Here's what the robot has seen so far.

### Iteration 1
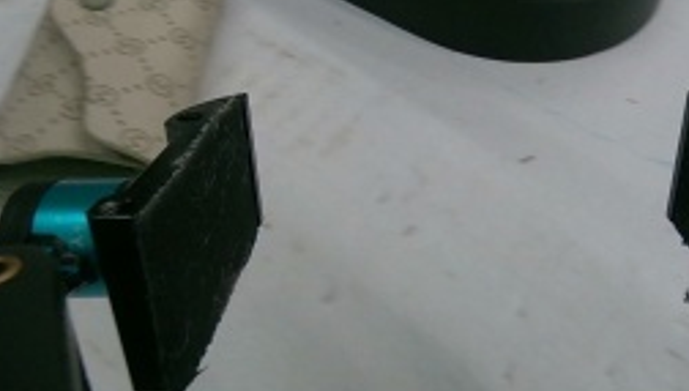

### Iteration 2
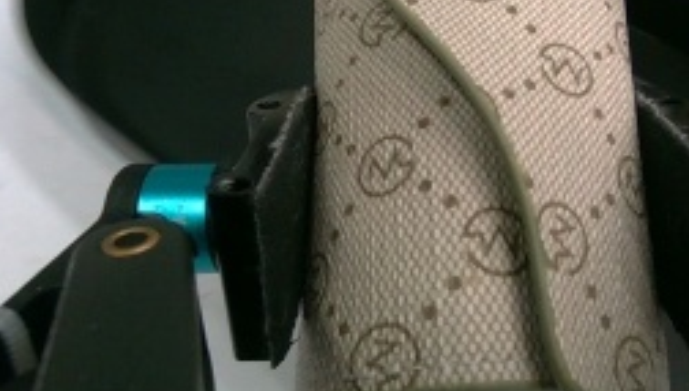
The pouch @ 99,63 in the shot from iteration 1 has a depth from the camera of 192 mm.
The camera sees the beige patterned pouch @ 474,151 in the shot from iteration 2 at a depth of 85 mm.
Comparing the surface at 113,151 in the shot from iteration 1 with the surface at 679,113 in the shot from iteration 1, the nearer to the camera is the surface at 113,151 in the shot from iteration 1.
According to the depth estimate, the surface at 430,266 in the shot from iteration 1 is 180 mm from the camera.
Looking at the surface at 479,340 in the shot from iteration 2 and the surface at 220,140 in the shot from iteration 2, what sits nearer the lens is the surface at 479,340 in the shot from iteration 2.
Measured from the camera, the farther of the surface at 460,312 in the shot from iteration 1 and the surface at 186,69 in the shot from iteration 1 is the surface at 186,69 in the shot from iteration 1.
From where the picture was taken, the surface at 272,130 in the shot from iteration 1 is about 216 mm away.
